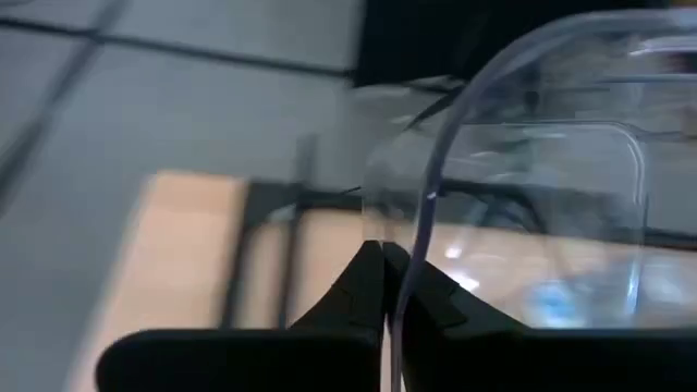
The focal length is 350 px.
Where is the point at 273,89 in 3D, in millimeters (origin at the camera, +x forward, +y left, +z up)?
(1658, 365, 515)

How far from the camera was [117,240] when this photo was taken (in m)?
1.235

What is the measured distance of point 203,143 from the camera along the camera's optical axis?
146.7cm

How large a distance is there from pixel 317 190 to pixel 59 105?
1.587 m

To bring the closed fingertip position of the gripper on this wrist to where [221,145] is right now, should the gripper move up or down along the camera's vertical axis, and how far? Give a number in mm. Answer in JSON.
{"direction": "up", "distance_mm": 245}

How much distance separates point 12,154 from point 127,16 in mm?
861

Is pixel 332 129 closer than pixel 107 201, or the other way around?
pixel 107 201

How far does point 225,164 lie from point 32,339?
820mm

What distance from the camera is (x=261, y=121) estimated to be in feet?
5.123

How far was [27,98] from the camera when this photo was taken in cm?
143.7

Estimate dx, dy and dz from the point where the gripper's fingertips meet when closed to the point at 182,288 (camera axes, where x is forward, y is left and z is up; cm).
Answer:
(25.1, 18.4, -7.2)

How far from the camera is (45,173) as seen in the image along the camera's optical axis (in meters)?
1.307

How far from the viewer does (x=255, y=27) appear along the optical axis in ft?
6.036

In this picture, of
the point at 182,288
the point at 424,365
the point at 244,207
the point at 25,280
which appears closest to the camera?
the point at 424,365

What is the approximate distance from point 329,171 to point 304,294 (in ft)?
3.676

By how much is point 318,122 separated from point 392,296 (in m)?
1.572

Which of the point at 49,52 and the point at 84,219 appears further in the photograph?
the point at 49,52

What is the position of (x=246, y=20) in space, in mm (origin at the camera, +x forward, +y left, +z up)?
(1856, 555, 949)

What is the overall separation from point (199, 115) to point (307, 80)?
1.749ft

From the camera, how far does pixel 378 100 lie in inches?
67.84

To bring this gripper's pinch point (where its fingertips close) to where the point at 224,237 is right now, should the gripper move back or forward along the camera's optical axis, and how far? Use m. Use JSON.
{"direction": "forward", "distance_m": 0.280}

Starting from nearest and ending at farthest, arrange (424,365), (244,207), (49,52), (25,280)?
(424,365), (244,207), (25,280), (49,52)

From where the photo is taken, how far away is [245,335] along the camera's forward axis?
0.114 ft

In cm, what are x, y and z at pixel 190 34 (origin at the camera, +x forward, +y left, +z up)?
(174.7, 80.6, 82.4)

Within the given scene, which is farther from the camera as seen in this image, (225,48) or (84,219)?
(225,48)

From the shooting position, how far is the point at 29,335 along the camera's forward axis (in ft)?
3.503

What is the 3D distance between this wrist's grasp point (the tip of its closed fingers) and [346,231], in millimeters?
327
